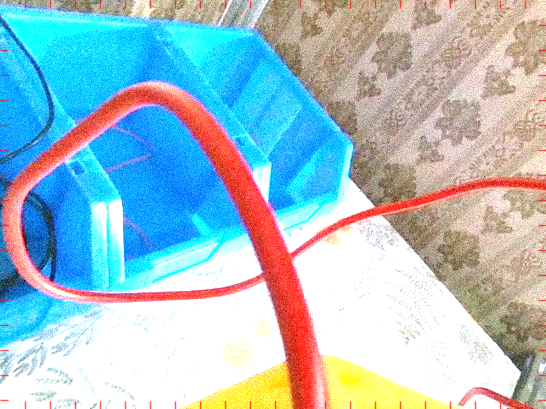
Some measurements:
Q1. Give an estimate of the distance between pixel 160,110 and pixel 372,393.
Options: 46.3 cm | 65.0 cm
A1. 46.3 cm

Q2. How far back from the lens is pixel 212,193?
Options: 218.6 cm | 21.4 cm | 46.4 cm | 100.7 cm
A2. 46.4 cm

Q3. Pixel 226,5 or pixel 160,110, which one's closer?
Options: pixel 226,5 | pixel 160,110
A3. pixel 160,110

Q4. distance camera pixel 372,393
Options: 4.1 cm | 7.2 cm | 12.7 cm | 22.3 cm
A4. 7.2 cm

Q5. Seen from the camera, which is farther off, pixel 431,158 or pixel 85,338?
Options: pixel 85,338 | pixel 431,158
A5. pixel 431,158

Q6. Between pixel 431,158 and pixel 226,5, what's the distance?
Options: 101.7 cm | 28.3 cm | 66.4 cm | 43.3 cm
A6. 43.3 cm

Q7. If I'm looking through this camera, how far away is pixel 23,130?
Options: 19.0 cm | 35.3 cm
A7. 35.3 cm

